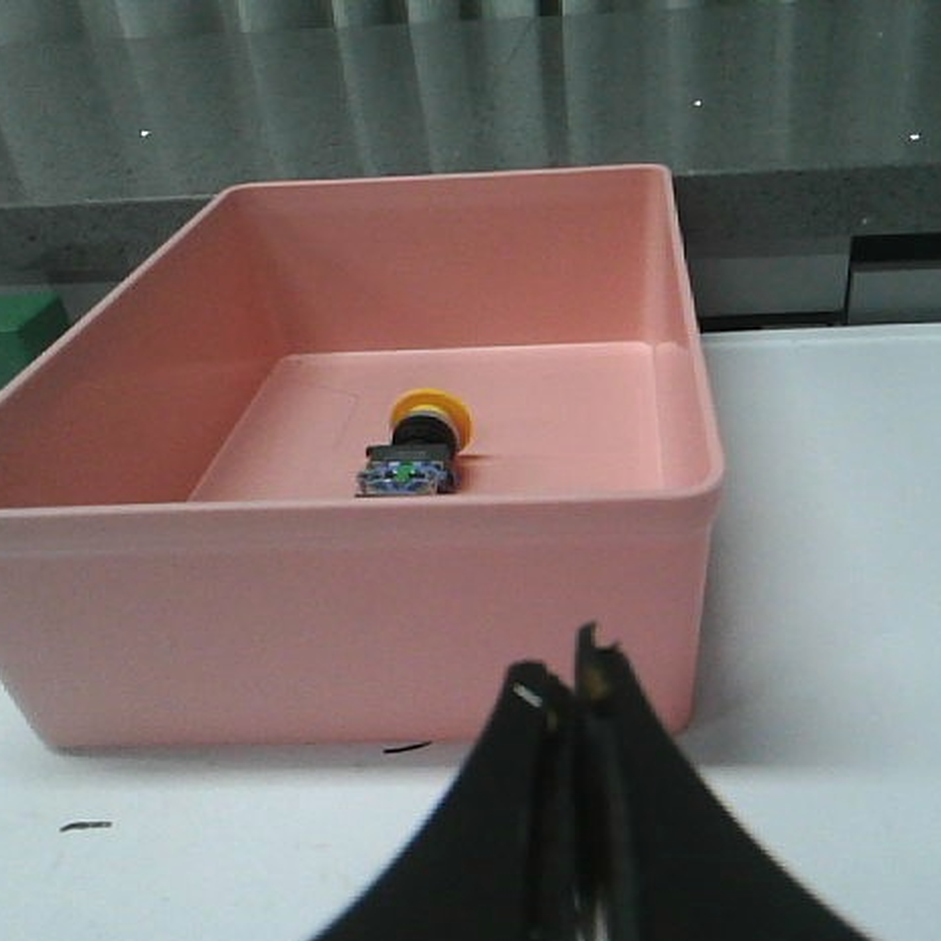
**Question:** Distance of the pink bin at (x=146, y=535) from the gripper fingertips? No need to be exact. Spell it out.
**Answer:** twenty centimetres

